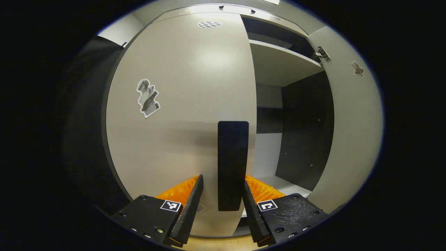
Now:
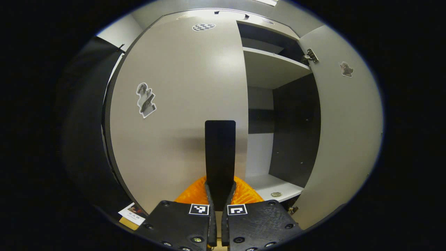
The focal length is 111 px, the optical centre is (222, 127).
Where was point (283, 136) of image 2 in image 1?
[292, 136]
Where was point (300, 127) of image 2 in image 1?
[311, 127]
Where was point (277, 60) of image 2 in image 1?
[287, 56]
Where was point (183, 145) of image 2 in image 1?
[188, 145]
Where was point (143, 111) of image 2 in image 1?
[144, 109]
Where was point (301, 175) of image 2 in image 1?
[310, 177]
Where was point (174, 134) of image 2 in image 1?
[178, 134]
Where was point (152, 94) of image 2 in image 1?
[155, 91]
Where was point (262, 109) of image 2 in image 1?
[270, 108]
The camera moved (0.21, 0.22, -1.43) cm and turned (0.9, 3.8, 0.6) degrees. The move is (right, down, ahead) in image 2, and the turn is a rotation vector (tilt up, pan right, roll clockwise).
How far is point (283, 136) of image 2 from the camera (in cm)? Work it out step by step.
Same point in image 1: (292, 136)
Lens distortion: too large to triangulate
Estimated depth ~ 39.2 cm
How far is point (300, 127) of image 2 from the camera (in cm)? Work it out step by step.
Same point in image 1: (311, 127)
Lens distortion: too large to triangulate
Estimated depth ~ 29.7 cm
